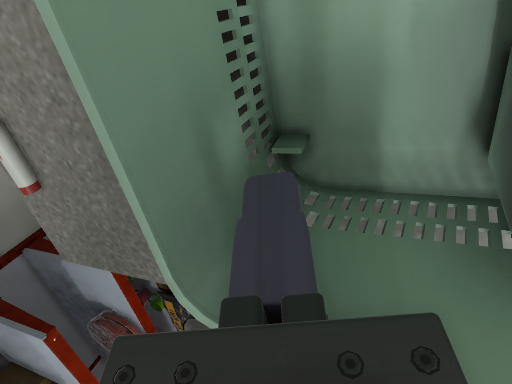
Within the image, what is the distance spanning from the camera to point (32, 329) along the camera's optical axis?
1.15 metres

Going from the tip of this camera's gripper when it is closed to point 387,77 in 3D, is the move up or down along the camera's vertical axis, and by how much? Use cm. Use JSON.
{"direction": "up", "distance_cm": 5.1}

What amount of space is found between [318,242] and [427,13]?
110 mm

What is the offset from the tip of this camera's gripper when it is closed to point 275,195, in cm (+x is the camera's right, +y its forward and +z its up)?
(0.0, -1.6, -0.2)

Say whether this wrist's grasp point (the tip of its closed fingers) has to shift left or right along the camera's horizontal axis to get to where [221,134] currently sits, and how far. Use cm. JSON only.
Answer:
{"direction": "left", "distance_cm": 2.2}

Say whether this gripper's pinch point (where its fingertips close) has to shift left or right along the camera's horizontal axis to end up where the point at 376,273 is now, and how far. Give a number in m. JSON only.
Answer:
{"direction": "right", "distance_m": 0.048}

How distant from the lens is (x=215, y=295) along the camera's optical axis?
149mm

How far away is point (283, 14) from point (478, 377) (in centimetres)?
16.2

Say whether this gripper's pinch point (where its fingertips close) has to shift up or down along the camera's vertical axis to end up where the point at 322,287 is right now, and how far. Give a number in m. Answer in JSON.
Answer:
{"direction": "down", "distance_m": 0.045}

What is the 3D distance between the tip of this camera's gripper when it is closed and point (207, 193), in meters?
0.03

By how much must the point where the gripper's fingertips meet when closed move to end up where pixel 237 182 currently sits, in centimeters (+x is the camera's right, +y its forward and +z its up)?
(-1.6, 3.2, 0.4)

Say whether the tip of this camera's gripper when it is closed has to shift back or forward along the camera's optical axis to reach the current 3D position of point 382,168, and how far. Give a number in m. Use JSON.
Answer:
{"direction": "forward", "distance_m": 0.043}

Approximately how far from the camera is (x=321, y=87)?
0.16 m

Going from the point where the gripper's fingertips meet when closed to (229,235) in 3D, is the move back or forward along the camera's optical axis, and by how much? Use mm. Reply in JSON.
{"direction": "forward", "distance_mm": 31}

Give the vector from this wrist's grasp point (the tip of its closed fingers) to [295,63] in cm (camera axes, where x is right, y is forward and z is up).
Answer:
(1.3, 3.0, 6.2)

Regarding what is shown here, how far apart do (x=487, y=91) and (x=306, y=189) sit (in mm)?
96

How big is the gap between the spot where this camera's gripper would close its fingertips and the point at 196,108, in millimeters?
45

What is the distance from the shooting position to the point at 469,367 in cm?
11.3

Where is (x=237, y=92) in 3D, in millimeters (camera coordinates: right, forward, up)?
(-10, 184, 56)

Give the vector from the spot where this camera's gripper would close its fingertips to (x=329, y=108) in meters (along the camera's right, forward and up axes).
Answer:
(0.031, 0.036, 0.041)
